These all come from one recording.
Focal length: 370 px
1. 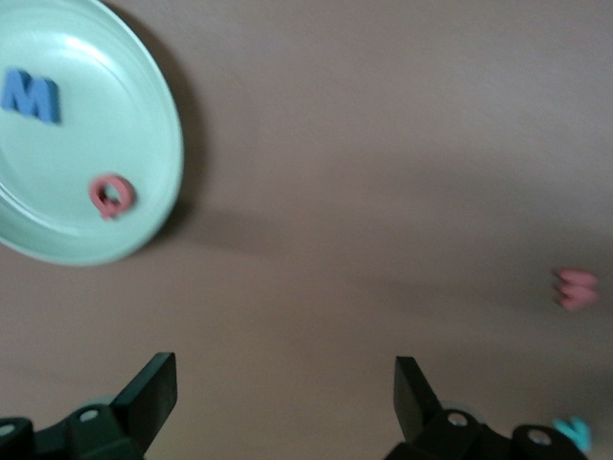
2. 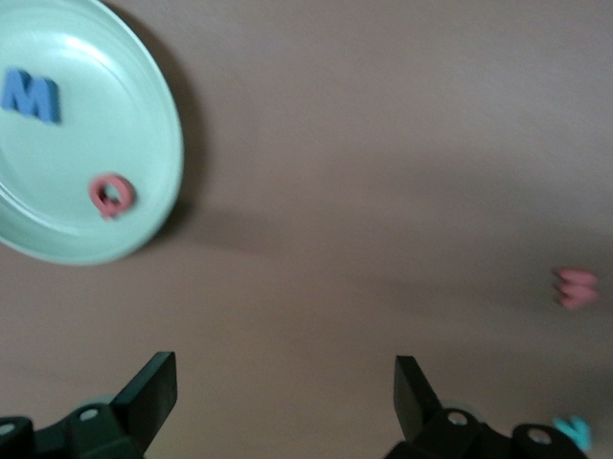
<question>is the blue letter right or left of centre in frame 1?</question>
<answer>Left.</answer>
